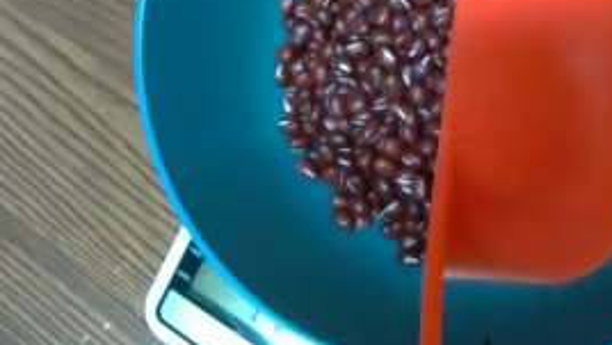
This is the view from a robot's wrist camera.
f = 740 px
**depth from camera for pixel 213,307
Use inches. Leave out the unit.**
11.3

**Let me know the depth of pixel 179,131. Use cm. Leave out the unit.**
20.5

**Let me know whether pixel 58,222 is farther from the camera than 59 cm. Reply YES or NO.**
NO.

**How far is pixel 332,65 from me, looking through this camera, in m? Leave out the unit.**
0.231

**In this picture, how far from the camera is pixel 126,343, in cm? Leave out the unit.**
31.6

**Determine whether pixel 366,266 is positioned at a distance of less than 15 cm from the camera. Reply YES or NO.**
NO.

